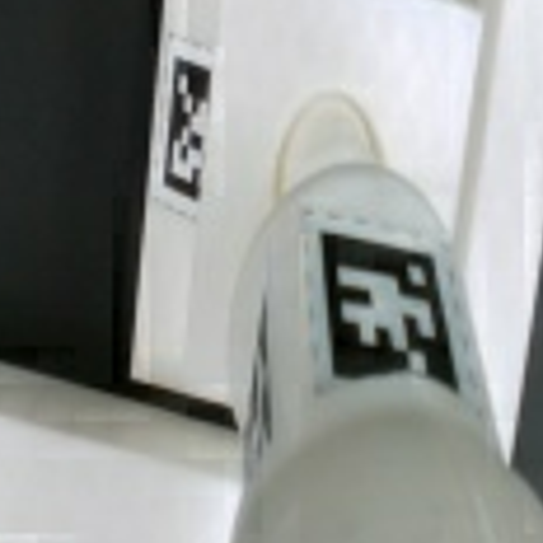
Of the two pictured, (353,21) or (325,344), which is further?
(353,21)

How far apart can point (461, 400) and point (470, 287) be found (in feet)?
0.310

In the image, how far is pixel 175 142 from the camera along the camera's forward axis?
20.2 centimetres

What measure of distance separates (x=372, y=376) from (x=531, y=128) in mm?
109

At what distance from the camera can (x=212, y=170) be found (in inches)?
6.18

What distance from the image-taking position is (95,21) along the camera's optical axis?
213mm

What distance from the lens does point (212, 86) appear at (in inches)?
6.15

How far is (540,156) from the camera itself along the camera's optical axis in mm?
195

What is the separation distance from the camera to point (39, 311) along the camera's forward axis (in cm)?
21.8

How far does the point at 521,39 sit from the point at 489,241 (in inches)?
1.20

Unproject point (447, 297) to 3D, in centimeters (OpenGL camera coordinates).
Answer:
(2.9, -0.2, -12.0)

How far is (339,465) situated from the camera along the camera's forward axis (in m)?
0.090

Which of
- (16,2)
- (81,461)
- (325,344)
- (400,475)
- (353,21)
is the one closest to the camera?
(400,475)

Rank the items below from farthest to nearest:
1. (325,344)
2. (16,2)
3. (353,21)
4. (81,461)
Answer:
(16,2), (81,461), (353,21), (325,344)

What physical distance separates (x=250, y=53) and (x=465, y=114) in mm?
47

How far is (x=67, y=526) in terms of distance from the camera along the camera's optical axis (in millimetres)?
190

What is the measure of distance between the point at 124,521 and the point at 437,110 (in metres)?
0.098

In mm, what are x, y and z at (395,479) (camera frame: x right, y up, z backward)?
(15, -14, -87)

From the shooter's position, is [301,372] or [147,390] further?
[147,390]

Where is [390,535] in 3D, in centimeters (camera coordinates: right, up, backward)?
(1.3, -1.7, -8.2)

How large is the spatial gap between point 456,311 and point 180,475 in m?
0.094

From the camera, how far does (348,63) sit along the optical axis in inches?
6.19

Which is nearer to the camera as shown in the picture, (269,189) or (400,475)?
(400,475)
